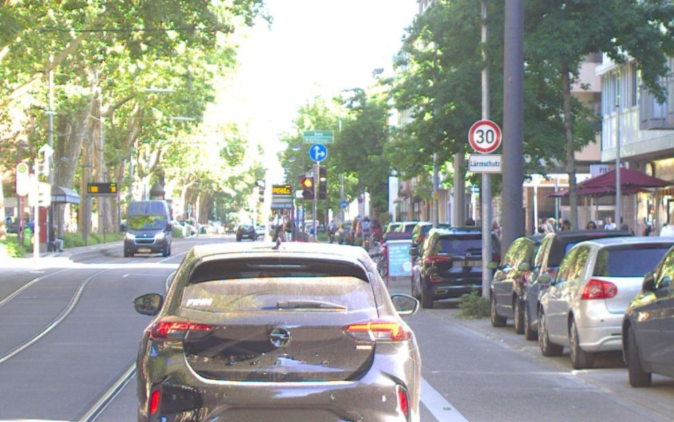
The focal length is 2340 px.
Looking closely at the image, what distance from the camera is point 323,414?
13.1 metres

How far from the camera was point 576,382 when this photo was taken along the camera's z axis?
24.5 m

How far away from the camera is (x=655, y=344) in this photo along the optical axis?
23.6 metres

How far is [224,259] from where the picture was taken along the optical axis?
13.9 meters

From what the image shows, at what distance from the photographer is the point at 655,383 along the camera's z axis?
78.0ft

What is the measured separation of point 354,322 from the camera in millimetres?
13148

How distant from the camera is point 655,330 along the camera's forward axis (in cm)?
2366

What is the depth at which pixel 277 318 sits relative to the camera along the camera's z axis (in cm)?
1324

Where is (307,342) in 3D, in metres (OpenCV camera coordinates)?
(-0.17, 0.74, 13.19)

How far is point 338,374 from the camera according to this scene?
13122 mm
